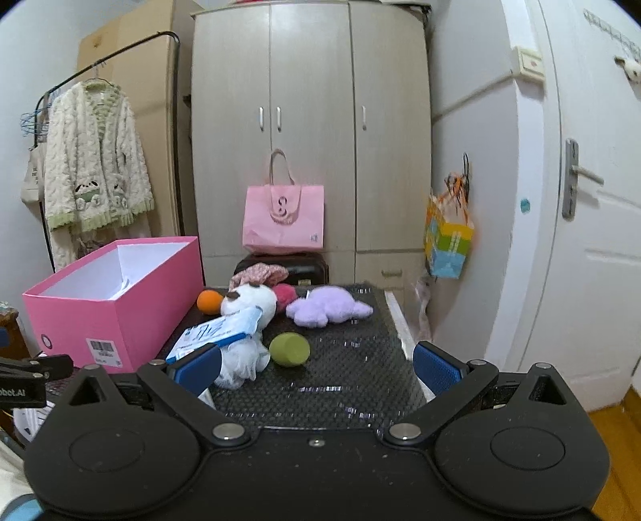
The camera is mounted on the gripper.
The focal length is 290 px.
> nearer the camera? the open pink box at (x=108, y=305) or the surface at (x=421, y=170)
the open pink box at (x=108, y=305)
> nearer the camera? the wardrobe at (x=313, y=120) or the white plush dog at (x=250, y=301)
the white plush dog
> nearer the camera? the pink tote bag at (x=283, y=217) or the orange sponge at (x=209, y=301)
the orange sponge
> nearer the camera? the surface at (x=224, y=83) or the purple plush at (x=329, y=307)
the purple plush at (x=329, y=307)
